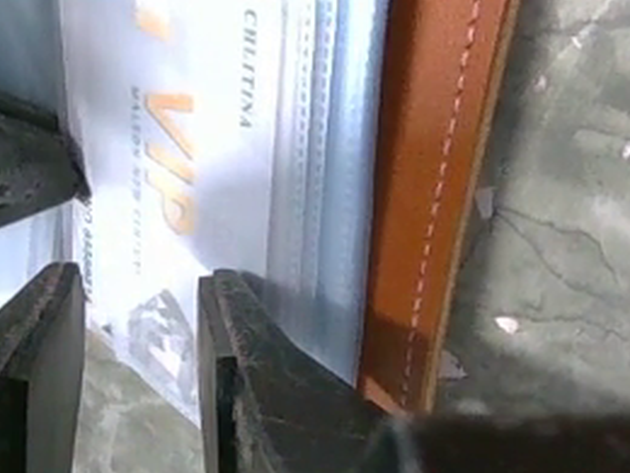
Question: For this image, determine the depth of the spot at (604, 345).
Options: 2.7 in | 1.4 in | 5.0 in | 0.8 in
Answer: 5.0 in

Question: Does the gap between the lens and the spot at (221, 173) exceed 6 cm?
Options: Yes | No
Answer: Yes

